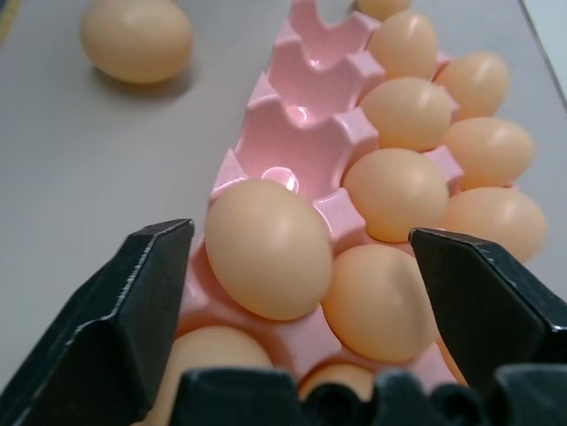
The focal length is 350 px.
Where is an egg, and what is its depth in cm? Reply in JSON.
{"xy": [267, 248], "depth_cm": 10.1}
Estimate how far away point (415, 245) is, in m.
0.098
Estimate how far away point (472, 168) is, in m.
0.166
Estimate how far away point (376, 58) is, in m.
0.186
